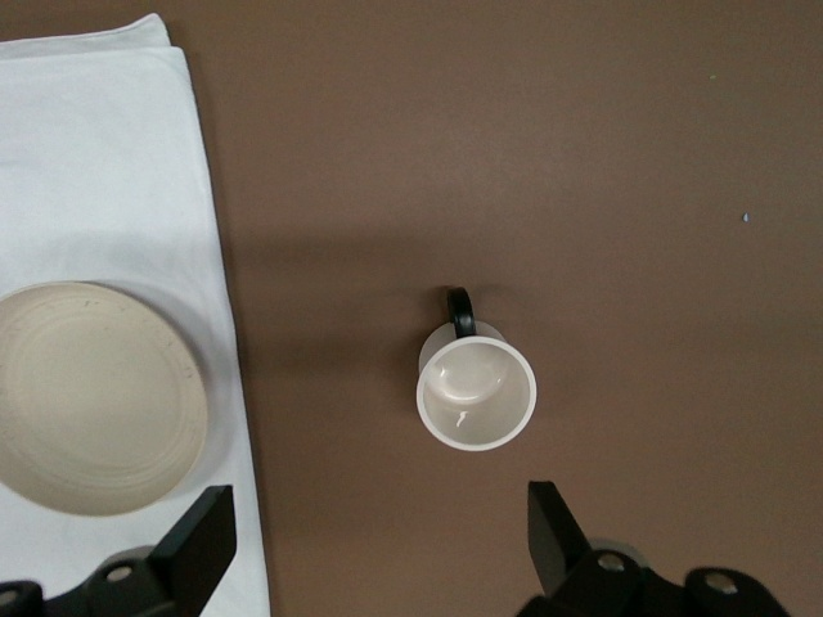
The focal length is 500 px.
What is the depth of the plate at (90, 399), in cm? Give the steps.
Physical size: about 21.9 cm
Opposite edges: (104, 287), (104, 516)
Apparent size = 516 - 287 = 229 px
Distance = focal length * physical size / apparent size = 500 * 21.9 / 229 = 47.8 cm
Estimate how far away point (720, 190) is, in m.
0.446
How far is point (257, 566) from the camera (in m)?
0.514
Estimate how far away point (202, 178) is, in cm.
43.4
